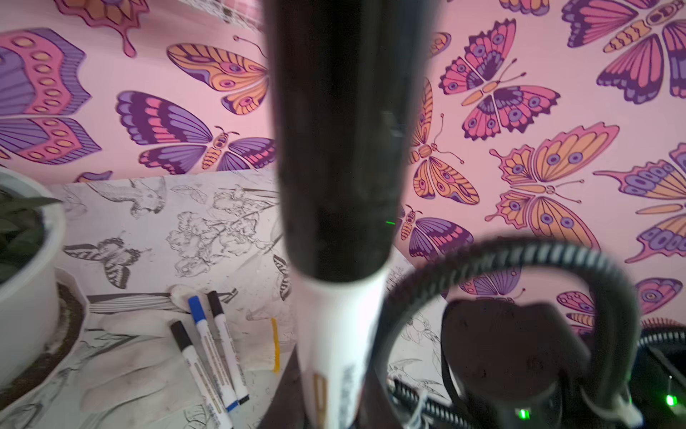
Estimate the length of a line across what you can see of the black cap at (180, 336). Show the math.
Real size ≈ 3.3 cm
Endpoints: (174, 322), (186, 347)
Apparent size = √((186 - 174)² + (347 - 322)²) = 28 px
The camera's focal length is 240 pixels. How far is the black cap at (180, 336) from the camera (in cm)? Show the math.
Distance from the camera = focal length × real size / apparent size = 240 × 3.3 / 28 = 28.3 cm
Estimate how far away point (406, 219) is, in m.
0.719
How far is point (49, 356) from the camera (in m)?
0.243
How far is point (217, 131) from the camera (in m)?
0.512
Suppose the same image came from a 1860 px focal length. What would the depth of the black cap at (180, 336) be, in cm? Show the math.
Distance from the camera = focal length × real size / apparent size = 1860 × 3.3 / 28 = 219.2 cm
